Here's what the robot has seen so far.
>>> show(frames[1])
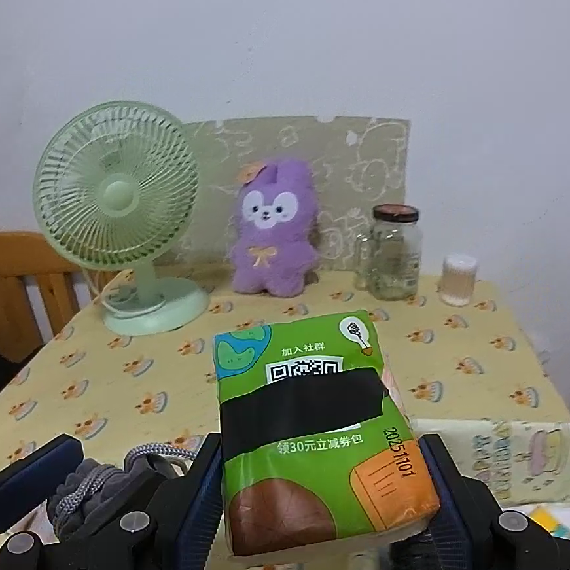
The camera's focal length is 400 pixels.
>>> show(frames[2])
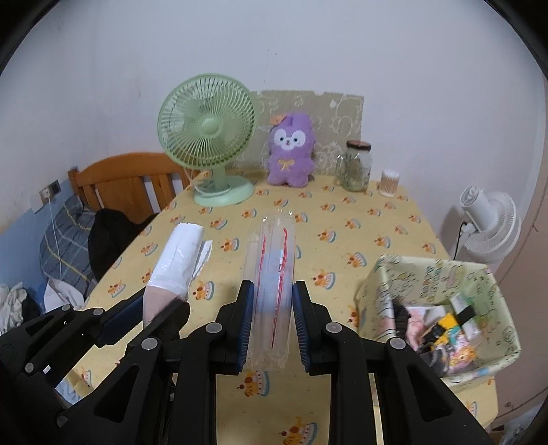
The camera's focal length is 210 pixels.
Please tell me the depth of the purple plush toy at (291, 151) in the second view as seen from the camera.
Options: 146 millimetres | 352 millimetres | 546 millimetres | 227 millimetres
546 millimetres
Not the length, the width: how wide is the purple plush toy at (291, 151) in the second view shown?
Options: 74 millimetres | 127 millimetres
127 millimetres
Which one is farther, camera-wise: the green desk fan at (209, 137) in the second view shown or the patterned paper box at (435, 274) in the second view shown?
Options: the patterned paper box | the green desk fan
the green desk fan
